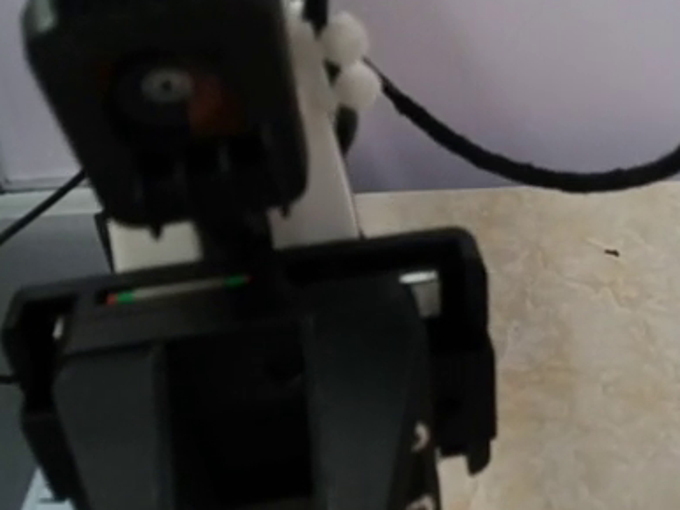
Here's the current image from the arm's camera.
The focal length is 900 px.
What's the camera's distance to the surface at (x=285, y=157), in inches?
5.5 in
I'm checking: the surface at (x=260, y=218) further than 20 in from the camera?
no
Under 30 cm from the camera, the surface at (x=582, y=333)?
no
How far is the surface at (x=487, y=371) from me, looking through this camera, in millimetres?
184 mm
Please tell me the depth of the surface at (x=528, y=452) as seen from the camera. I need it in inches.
18.8 in
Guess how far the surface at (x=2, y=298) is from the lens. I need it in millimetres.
653 mm
